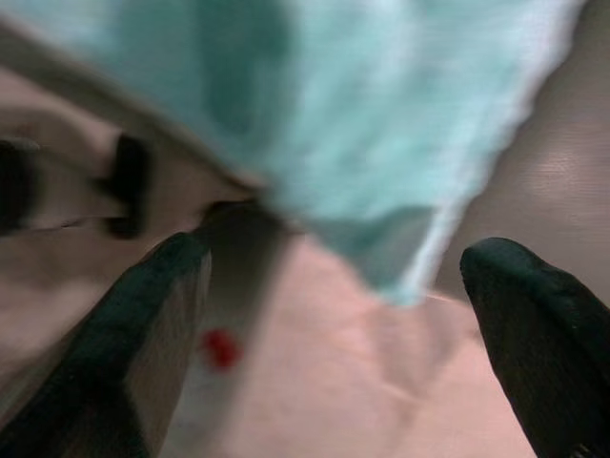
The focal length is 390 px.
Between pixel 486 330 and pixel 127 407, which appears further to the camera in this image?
pixel 486 330

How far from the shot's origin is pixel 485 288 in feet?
0.30

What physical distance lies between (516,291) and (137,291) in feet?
0.24

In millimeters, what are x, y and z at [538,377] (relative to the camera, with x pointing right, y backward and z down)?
(43, -71, 28)

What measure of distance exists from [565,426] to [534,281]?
0.97 inches

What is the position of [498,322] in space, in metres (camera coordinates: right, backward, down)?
(0.043, -0.086, 0.022)

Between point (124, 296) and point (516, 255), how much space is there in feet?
0.26

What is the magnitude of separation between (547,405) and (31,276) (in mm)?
995

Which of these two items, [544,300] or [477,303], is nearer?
[544,300]

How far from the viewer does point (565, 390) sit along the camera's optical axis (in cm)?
6.3

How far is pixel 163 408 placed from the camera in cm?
7.0

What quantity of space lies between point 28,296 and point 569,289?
1007 millimetres

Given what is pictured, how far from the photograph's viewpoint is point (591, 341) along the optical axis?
2.39 inches

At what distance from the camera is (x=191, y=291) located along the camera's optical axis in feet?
0.28

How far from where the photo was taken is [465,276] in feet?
0.33

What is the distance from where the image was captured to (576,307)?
67 millimetres

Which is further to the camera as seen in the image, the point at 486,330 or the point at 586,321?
the point at 486,330

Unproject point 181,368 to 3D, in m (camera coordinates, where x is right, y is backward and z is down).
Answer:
(-0.026, -0.081, 0.030)

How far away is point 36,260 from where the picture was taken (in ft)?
2.72

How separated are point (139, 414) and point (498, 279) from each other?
0.250 ft

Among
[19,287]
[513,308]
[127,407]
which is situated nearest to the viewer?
[127,407]

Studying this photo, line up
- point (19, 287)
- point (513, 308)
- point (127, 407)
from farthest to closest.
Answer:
point (19, 287) → point (513, 308) → point (127, 407)

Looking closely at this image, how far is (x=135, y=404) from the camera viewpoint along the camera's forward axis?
6.0 cm
